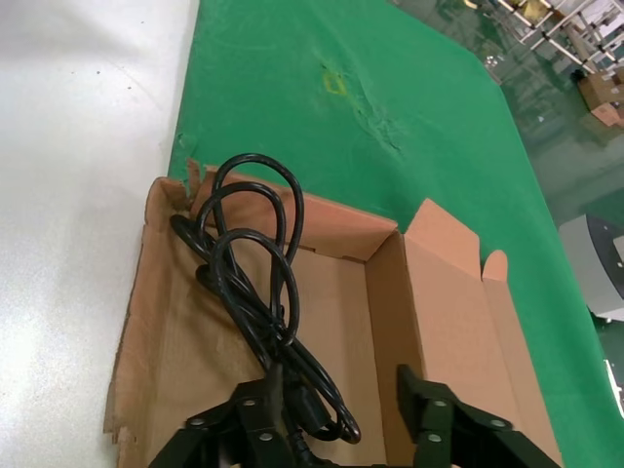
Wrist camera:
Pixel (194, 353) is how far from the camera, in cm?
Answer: Roughly 25.7 cm from the viewpoint.
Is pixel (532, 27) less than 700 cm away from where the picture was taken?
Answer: Yes
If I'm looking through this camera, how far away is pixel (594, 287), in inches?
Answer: 71.0 in.
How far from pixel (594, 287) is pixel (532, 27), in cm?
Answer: Looks like 316.5 cm.
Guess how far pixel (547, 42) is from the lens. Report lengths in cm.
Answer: Roughly 423.0 cm.
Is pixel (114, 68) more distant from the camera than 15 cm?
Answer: Yes
